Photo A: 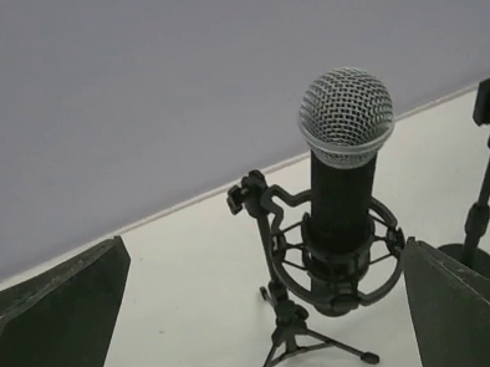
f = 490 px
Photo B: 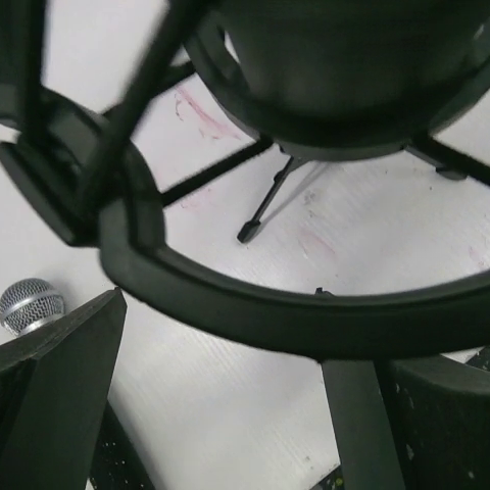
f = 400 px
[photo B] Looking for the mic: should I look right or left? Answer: left
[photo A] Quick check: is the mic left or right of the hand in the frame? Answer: right
